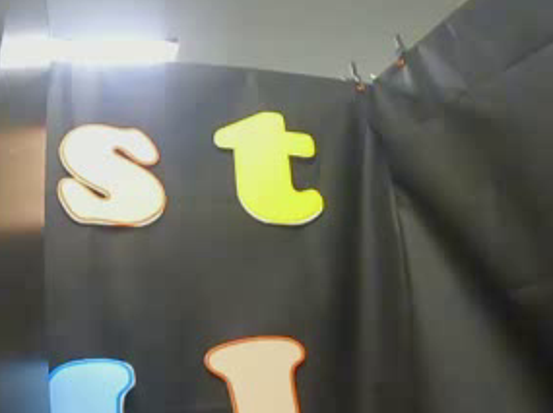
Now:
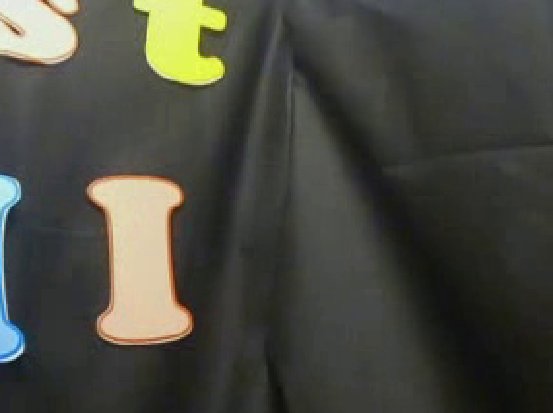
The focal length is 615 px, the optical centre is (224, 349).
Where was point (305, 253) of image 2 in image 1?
[441, 389]
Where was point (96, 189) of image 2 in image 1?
[212, 358]
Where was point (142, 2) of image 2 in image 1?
[223, 139]
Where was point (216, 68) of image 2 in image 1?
[314, 201]
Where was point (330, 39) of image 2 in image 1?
[425, 149]
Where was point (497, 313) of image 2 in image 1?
out of view
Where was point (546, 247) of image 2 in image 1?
out of view
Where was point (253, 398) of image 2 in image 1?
out of view
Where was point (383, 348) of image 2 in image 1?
out of view
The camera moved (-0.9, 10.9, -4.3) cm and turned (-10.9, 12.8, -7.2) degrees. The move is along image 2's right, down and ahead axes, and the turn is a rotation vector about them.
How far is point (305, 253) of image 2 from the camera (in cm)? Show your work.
Same point in image 1: (441, 389)
Lens distortion: too large to triangulate
Depth by eye ≈ 106.6 cm
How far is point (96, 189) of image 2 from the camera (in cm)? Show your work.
Same point in image 1: (212, 358)
Lens distortion: too large to triangulate
Depth by eye ≈ 92.5 cm
